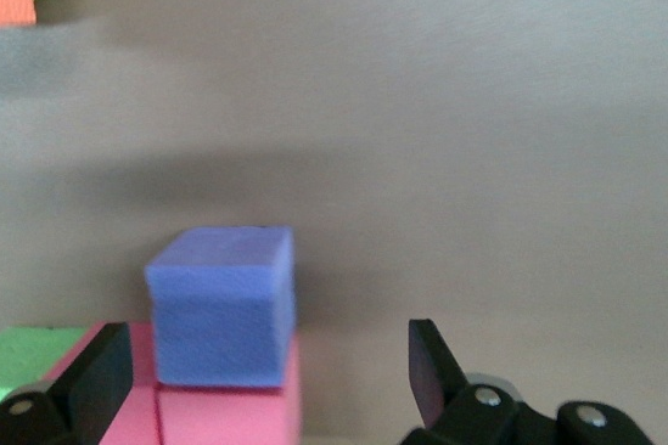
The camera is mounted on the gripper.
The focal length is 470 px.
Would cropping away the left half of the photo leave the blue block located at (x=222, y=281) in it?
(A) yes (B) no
(B) no

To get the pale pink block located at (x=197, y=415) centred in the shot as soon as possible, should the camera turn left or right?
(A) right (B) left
(B) left

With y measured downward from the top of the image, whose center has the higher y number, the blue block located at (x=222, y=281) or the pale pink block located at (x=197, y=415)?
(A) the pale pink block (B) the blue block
(A) the pale pink block

